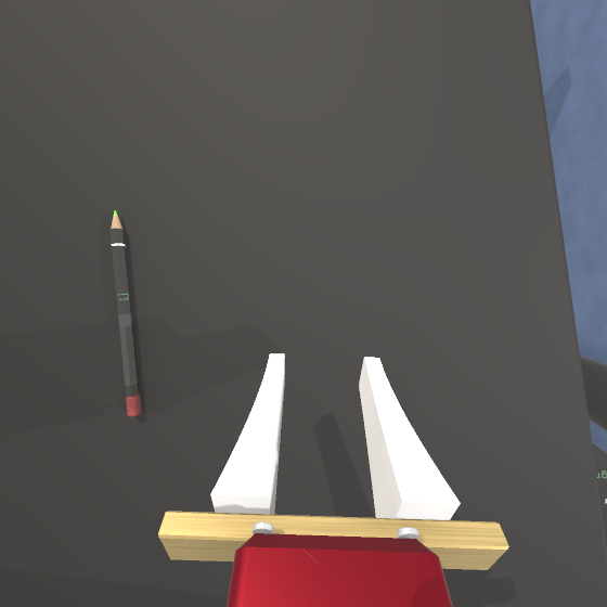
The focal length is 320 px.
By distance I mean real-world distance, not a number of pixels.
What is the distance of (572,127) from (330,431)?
0.702 meters

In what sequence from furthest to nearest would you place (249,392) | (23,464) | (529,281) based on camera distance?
(23,464) > (249,392) > (529,281)

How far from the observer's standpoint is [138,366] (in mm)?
191

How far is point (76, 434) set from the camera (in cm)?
20.3

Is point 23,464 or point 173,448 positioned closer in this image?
point 173,448

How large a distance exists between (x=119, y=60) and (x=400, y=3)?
0.153 metres

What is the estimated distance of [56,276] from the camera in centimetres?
20.0

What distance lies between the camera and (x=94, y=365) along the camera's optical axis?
197 millimetres

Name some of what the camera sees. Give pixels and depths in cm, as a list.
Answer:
- pencil (125, 317): 18.4 cm

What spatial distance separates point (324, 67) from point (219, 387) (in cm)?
17.4

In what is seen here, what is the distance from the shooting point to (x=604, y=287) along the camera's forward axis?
539 millimetres

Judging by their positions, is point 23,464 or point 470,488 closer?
point 470,488

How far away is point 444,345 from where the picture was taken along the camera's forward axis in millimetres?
153

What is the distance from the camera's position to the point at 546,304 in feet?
0.469

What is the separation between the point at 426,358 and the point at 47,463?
24.5 cm

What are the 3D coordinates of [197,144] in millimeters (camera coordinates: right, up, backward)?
(-57, 86, -175)

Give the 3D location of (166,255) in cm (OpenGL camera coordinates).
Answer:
(-7.8, 2.7, -18.3)

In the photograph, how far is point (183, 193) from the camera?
0.586 feet
